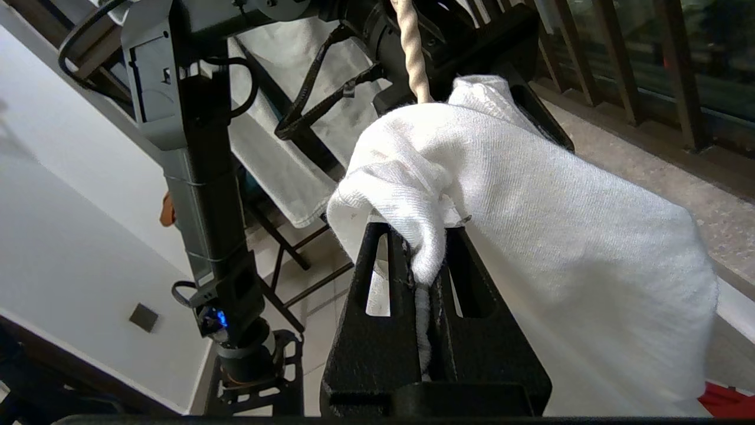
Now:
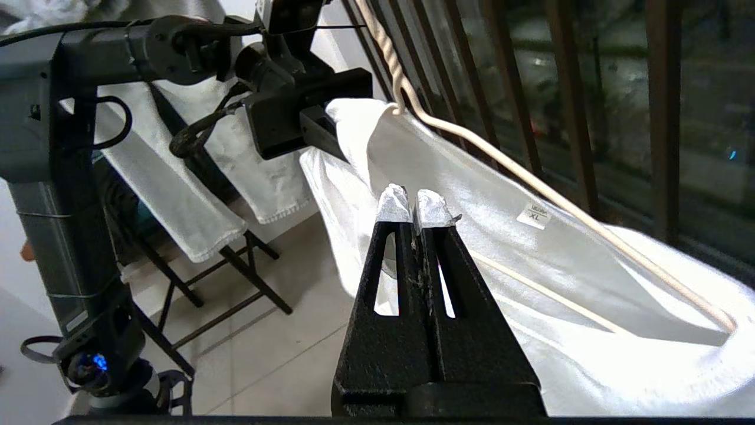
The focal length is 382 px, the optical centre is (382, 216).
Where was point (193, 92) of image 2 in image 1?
[286, 57]
